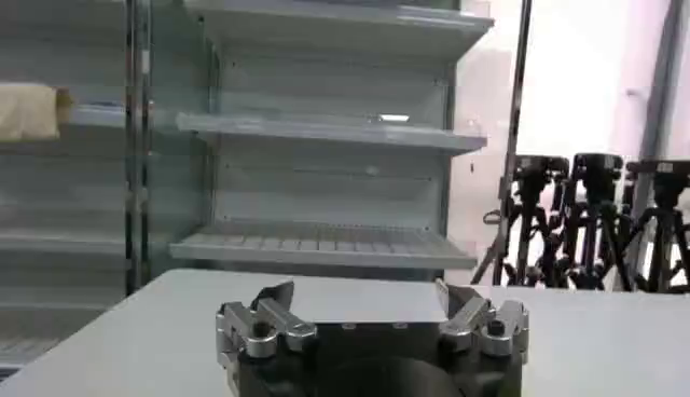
Out of the spot at pixel 651,33 and the spot at pixel 490,229, the one further from the camera is the spot at pixel 651,33.
The nearer to the camera, of the spot at pixel 32,133 and the spot at pixel 484,188, is the spot at pixel 32,133.
The depth of the spot at pixel 182,226 is one hundred thirteen centimetres.
